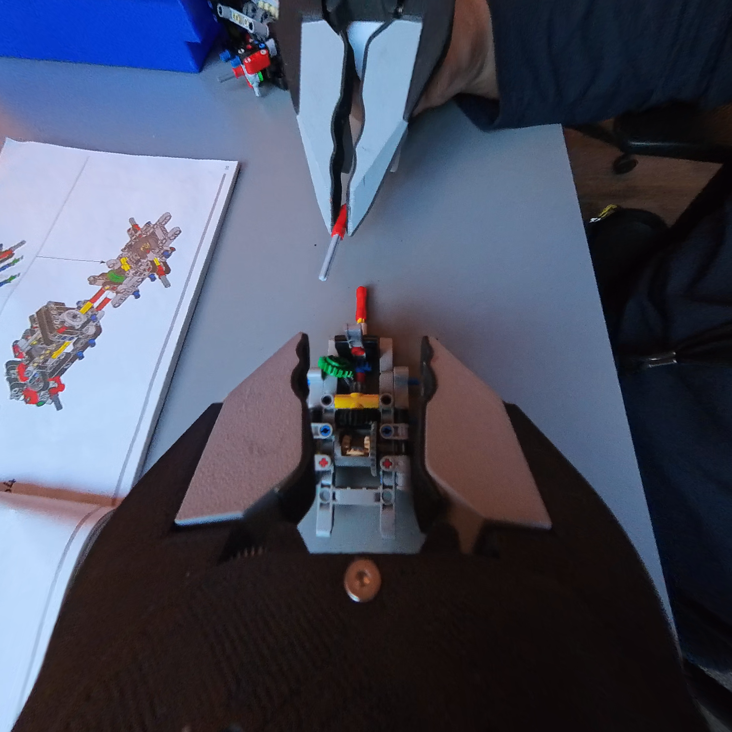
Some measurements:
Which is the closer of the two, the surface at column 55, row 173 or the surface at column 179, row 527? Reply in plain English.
Comparing the surface at column 55, row 173 and the surface at column 179, row 527, the smaller distance from the camera belongs to the surface at column 179, row 527.
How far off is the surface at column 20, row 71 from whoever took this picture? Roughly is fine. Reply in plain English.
The surface at column 20, row 71 lies at roughly 0.30 m from the camera.
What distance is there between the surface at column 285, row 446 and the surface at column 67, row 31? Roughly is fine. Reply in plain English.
The straight-line distance between the surface at column 285, row 446 and the surface at column 67, row 31 is 0.44 m.
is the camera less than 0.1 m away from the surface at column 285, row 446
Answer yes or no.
yes
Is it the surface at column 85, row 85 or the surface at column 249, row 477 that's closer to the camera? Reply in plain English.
Measured from the camera, the closer of the surface at column 85, row 85 and the surface at column 249, row 477 is the surface at column 249, row 477.
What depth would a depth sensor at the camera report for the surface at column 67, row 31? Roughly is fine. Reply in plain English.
The estimated depth of the surface at column 67, row 31 from the camera is 0.27 m.
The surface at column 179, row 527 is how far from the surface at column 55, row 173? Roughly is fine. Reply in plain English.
The estimated distance from the surface at column 179, row 527 to the surface at column 55, row 173 is 0.34 m.
